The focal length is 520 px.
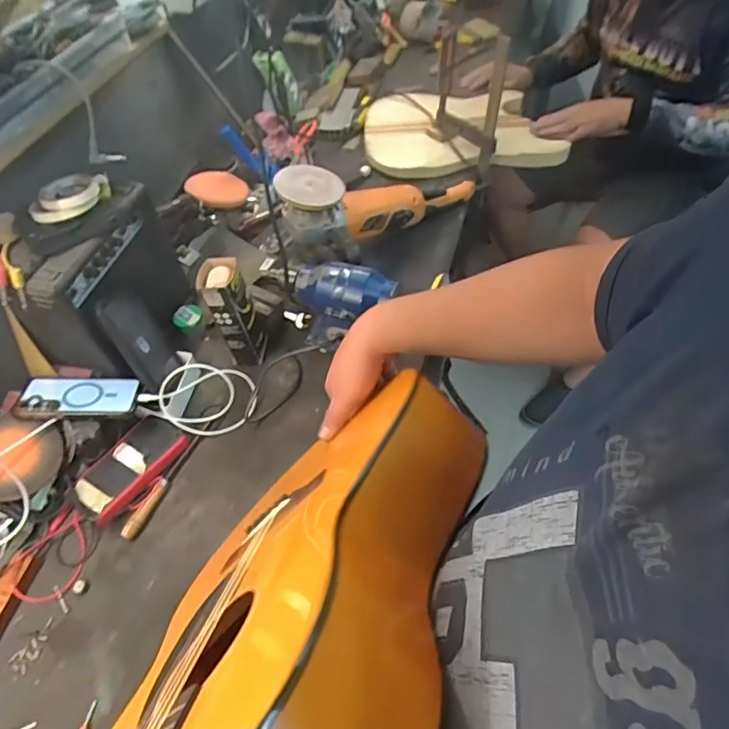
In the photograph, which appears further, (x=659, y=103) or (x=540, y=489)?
(x=659, y=103)

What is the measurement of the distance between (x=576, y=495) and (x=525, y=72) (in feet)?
4.792

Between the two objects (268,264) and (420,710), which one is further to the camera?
(268,264)

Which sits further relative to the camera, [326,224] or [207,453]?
[326,224]

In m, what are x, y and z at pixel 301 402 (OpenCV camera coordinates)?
(-0.104, 0.062, 0.860)

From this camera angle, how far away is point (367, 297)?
821 millimetres

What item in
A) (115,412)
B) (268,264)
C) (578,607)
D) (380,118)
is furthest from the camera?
(380,118)

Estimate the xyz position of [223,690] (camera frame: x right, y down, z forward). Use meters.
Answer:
(-0.080, 0.184, 0.294)

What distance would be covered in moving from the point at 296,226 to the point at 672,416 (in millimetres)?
805

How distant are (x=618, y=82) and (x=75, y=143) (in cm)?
127.4

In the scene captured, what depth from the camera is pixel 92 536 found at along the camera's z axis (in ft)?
2.435

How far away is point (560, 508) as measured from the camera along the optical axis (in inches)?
9.98

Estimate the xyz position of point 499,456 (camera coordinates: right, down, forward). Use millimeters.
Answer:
(422, 289, 1631)

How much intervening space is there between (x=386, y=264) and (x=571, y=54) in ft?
3.273

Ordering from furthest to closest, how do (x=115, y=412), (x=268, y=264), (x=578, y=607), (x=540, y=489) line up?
(x=268, y=264) > (x=115, y=412) > (x=540, y=489) > (x=578, y=607)

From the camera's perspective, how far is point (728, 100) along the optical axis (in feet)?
3.826

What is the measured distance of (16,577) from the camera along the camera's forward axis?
0.699m

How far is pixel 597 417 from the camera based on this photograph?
25.6 centimetres

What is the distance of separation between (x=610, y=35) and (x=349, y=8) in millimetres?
807

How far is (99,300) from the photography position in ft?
2.494

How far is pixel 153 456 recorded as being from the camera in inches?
30.53

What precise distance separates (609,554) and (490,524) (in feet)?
0.316

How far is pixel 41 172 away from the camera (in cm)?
74.9
